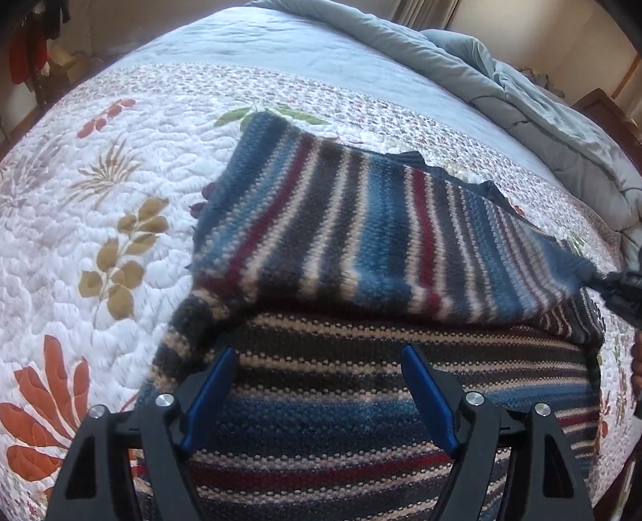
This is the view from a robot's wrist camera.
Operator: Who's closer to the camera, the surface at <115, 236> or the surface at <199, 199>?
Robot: surface at <115, 236>
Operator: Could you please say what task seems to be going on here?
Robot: Folding a knitted garment
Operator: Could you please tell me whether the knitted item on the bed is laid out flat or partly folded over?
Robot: Partly folded over
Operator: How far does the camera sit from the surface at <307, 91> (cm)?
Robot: 35.1
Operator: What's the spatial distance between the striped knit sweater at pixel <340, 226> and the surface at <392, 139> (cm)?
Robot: 22.0
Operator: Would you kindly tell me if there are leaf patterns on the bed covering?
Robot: Yes, the bed covering has leaf patterns on it.
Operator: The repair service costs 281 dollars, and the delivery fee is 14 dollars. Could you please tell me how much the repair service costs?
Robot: 281 dollars
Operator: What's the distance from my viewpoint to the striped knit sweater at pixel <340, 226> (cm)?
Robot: 17.4
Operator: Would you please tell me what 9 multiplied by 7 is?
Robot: 63
